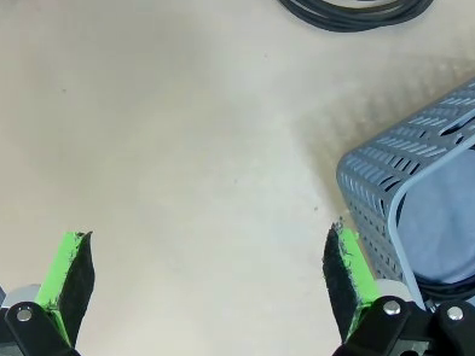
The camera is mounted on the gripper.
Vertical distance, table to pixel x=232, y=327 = 0.0 cm
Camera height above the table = 33.1 cm
